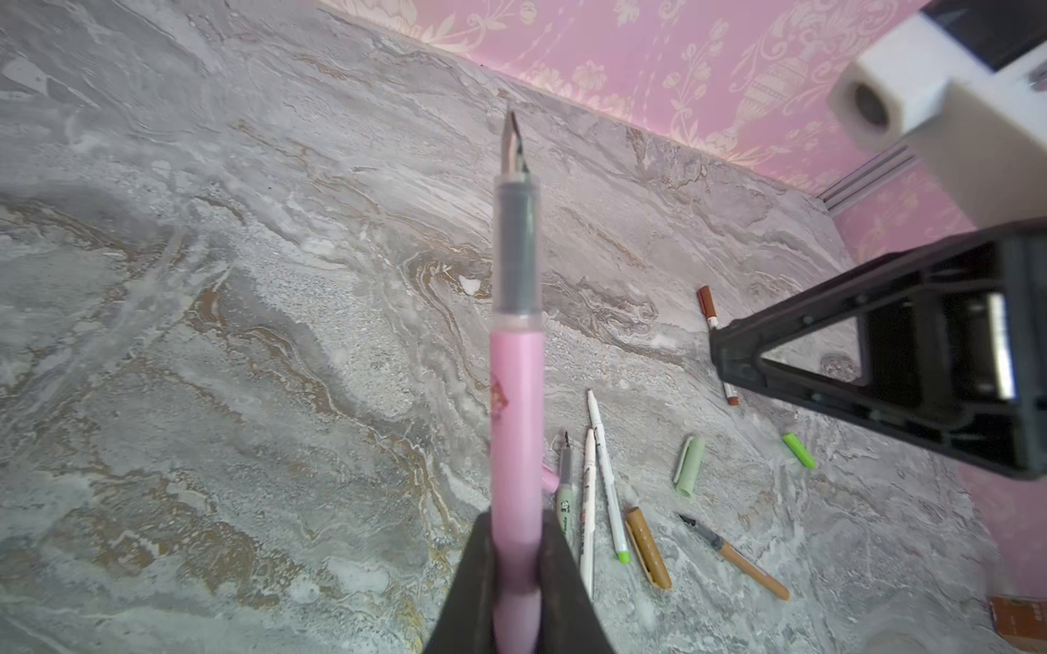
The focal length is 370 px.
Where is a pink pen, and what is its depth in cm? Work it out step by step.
Pixel: (518, 339)
Endpoints: (491, 382), (542, 382)
Size in pixels = 542 − 491 = 51 px
Physical size ≈ 1.1 cm
Distance = focal length × physical size / size in pixels = 370 × 1.1 / 51 = 8.0 cm
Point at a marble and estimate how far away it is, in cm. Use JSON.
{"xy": [248, 159], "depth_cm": 31.3}
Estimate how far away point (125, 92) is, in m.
0.297
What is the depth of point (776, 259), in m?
0.577
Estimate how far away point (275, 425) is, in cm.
24.4
